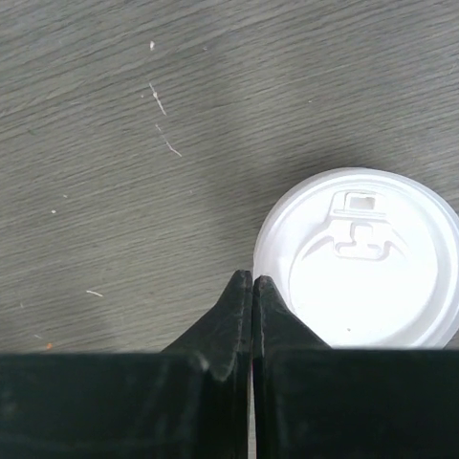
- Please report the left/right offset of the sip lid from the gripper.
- 4.6 cm to the right
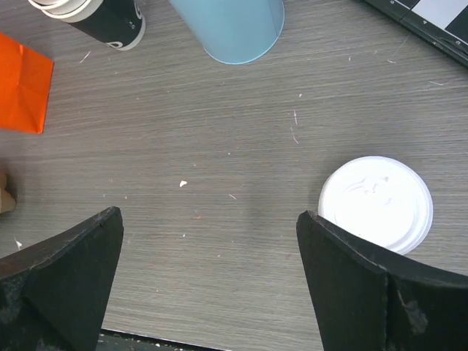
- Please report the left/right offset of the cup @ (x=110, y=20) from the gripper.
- 11.7 cm to the left
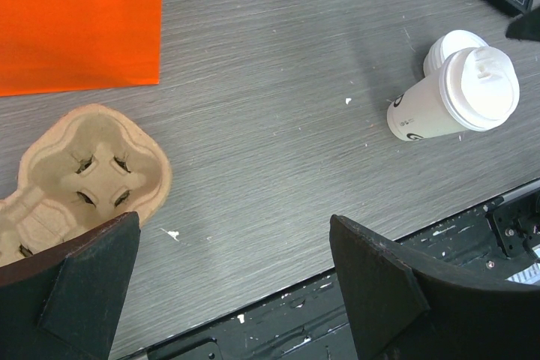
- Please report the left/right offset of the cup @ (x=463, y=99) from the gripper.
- 23.0 cm to the right
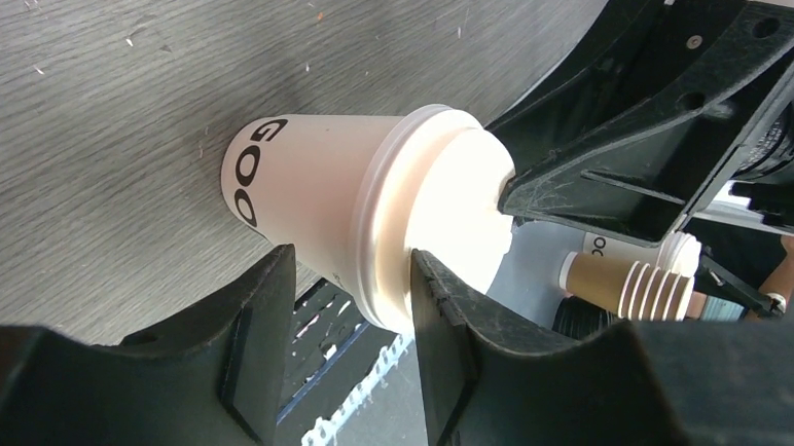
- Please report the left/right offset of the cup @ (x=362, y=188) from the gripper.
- 0.4 cm to the right
